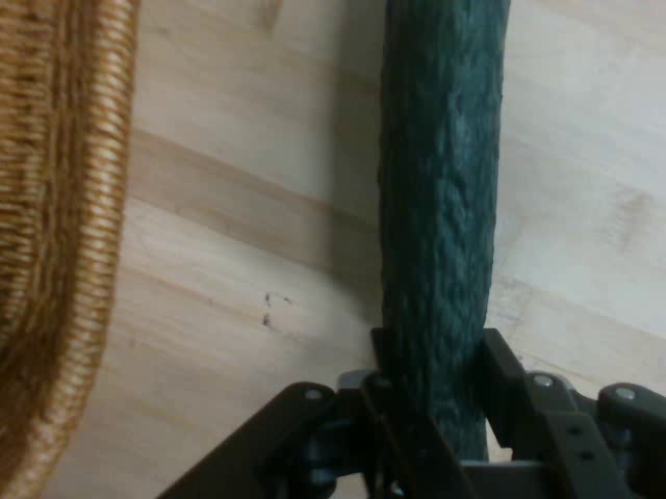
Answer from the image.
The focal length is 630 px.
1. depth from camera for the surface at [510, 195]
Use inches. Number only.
8.7
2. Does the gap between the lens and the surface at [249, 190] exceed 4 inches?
Yes.
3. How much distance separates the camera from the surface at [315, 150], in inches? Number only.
8.8
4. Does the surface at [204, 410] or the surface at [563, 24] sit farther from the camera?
surface at [204, 410]
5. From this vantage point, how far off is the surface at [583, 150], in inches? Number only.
8.6
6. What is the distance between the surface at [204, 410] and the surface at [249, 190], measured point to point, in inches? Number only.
3.5
